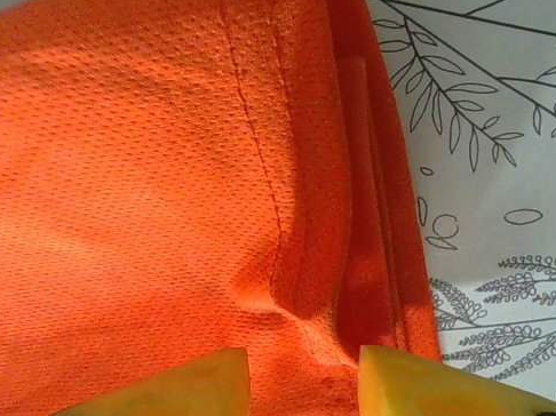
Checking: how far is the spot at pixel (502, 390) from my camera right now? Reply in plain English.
The distance from the camera to the spot at pixel (502, 390) is 68 mm.
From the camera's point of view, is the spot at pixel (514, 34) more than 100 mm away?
nope
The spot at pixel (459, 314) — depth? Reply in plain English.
The depth of the spot at pixel (459, 314) is 106 mm.
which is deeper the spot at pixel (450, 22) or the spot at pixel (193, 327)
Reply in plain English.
Of the spot at pixel (450, 22) and the spot at pixel (193, 327), the one with the larger depth is the spot at pixel (193, 327).
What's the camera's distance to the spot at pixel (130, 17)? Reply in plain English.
The distance between the lens and the spot at pixel (130, 17) is 78 mm.
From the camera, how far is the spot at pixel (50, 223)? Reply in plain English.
In this image, the depth of the spot at pixel (50, 223) is roughly 100 mm.
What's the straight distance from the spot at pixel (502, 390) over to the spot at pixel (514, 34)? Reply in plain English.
Straight-line distance, the spot at pixel (502, 390) to the spot at pixel (514, 34): 63 mm.
